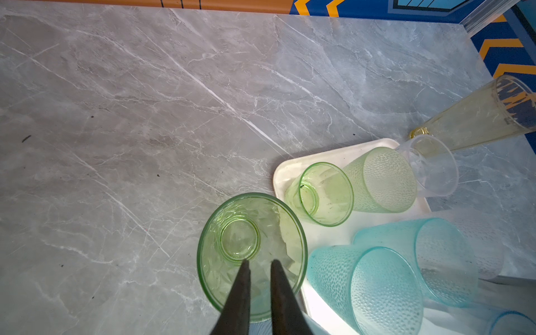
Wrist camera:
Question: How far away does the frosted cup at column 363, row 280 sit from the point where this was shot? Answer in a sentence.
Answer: The camera is 17 centimetres from the frosted cup at column 363, row 280.

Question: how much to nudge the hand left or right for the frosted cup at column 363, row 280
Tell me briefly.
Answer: Best guess: 10 centimetres right.

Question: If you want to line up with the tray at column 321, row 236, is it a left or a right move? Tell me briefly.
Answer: I'd say right.

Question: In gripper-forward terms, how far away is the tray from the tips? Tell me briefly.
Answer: The tray: 15 centimetres.

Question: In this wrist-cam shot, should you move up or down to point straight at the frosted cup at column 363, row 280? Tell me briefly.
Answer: Looks like down.

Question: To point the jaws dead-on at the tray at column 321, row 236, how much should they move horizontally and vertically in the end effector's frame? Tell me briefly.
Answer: Shift 10 centimetres right and 14 centimetres down.

